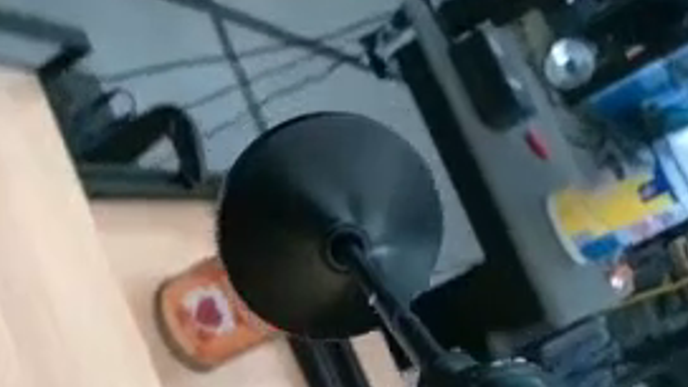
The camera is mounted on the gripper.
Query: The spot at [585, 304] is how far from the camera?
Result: Roughly 107.0 centimeters from the viewpoint.
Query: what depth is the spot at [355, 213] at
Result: Estimated at 15.4 centimeters.
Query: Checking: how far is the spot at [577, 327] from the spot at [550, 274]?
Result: Around 11.4 centimeters.
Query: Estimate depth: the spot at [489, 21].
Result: That's 108.0 centimeters.
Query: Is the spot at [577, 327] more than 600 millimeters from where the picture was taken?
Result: yep
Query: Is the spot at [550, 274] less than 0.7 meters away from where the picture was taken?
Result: nope
